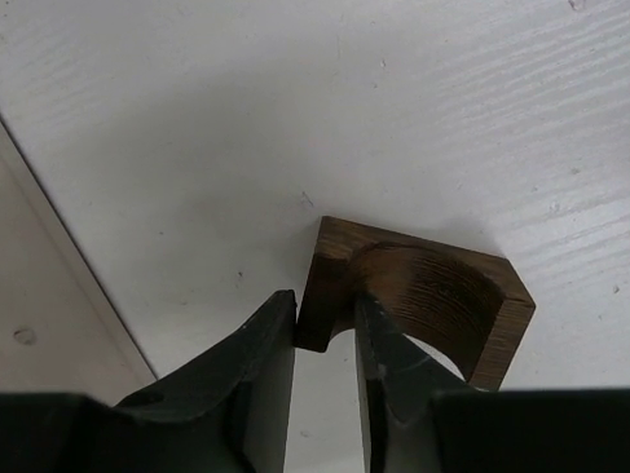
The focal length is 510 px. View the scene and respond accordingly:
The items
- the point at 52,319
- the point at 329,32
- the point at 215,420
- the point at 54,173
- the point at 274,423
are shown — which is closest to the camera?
the point at 215,420

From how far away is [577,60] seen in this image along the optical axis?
13.0 cm

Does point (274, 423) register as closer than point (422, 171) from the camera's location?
Yes

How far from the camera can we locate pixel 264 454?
3.94 inches

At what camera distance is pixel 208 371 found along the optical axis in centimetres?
8.8

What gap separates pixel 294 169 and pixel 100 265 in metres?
0.07

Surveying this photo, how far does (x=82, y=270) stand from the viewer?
17.1 centimetres

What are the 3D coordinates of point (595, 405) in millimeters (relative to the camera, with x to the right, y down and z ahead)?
(18, 11, 31)

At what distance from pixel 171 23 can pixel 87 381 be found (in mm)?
130

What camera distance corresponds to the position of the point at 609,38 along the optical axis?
0.13 m

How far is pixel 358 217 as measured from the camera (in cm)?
15.4

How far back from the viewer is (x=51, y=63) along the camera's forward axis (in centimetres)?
14.6

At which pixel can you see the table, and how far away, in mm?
(507, 85), 135 mm

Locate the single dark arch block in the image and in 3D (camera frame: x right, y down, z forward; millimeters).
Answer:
(443, 299), at (38, 19, 150)

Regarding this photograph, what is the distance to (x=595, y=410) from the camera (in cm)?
3.1

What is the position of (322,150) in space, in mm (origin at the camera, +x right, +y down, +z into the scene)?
(2, -25, 147)

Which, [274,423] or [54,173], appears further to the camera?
[54,173]

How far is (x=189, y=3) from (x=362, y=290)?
0.09 meters

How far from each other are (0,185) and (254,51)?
0.300 feet
